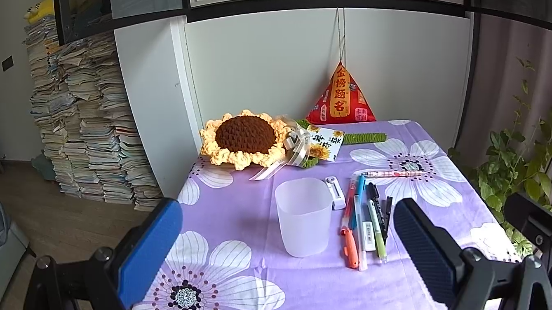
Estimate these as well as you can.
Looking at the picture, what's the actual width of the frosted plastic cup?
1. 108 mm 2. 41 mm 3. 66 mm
3

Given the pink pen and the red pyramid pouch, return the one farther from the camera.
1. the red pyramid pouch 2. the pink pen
1

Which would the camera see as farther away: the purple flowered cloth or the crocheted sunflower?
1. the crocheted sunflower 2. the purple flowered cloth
1

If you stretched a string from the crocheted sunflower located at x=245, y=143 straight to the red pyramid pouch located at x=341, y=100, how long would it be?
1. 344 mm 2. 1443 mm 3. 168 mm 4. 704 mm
1

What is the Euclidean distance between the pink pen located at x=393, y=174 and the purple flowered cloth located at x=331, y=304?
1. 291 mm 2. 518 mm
1

